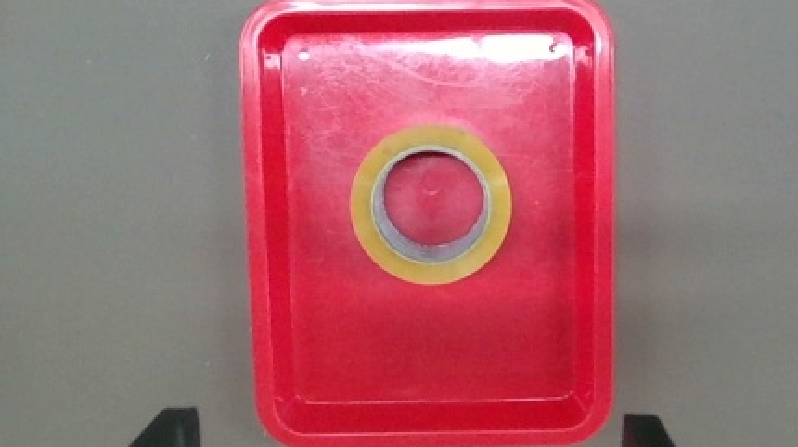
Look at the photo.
Query: Determine whether the gripper is lined up with the tape near <420, 264> to a tolerance of 2cm. Write 1 for yes and 0 for no.
Result: 0
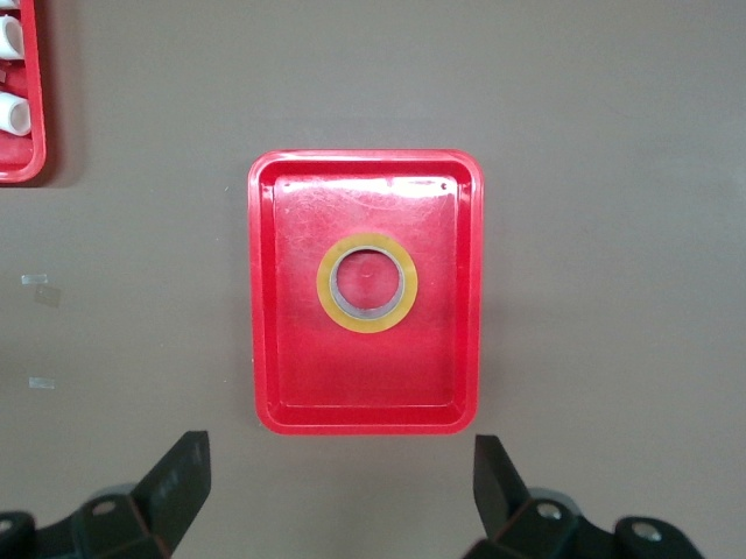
Query: Determine whether the gripper is lined up with the tape near <366, 320> to a tolerance of 1.3cm. Write 1 for yes and 0 for no.
Result: 0
